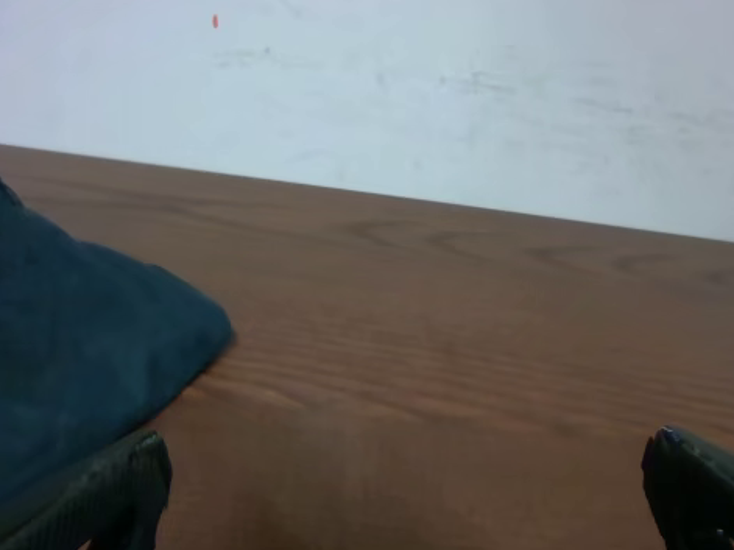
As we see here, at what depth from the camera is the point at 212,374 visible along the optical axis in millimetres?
337

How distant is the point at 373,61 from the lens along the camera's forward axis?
1.756 ft

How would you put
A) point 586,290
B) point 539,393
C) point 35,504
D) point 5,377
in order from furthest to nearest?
point 586,290, point 539,393, point 5,377, point 35,504

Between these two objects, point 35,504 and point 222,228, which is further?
point 222,228

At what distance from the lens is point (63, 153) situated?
619 millimetres

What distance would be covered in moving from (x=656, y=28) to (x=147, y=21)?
0.524 metres

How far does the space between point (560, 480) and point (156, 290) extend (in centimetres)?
27.7

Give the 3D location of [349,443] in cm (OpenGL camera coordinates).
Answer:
(-0.9, -9.9, -29.9)

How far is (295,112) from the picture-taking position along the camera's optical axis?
0.569m

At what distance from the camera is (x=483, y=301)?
17.21 inches

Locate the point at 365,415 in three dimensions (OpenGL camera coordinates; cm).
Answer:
(0.0, -8.8, -31.8)

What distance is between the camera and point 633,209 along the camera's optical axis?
0.595 meters

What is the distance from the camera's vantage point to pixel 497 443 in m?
0.306

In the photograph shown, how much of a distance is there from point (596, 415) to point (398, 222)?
0.962ft

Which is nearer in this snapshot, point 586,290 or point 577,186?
point 586,290

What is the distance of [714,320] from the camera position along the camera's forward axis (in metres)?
0.448

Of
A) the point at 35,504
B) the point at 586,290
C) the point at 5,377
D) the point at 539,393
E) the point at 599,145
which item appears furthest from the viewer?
the point at 599,145

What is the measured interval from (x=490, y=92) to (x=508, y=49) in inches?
1.84

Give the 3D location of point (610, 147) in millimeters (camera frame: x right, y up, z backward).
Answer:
(279, 147, -558)

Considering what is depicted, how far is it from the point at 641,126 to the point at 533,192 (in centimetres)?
13.7

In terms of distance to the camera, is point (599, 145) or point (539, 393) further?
point (599, 145)

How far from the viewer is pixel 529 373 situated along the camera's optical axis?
36.3cm

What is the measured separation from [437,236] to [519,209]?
14.0 cm
